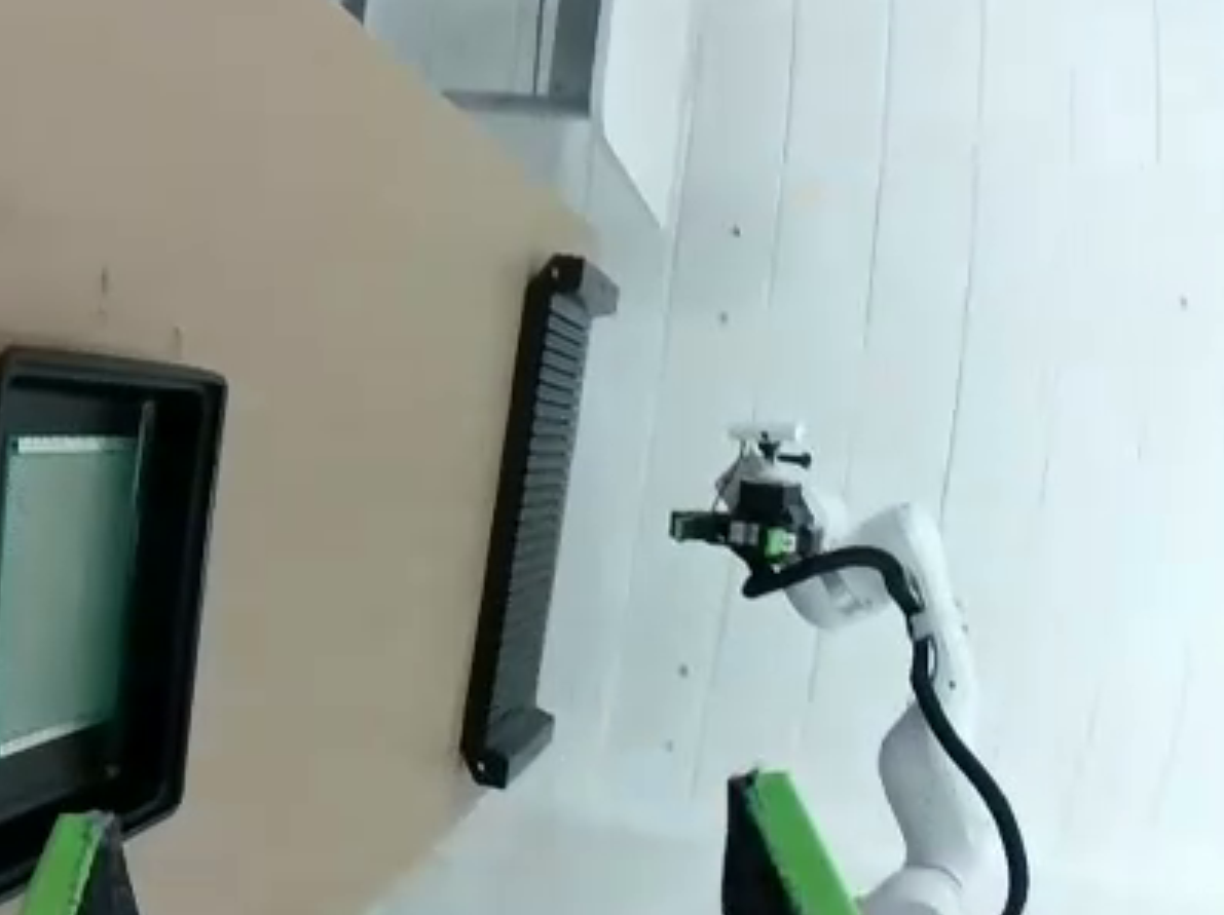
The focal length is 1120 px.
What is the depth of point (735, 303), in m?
2.030
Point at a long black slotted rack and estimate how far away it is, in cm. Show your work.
Pixel: (525, 522)
Edges: (497, 788), (575, 258)
Size in the image = √((575 − 497)² + (788 − 258)²) = 536 px
Real size ≈ 47.9 cm
Depth = focal length × real size / size in the image = 1120 × 47.9 / 536 = 100.1 cm
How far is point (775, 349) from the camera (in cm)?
200.5
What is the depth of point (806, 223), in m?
1.983
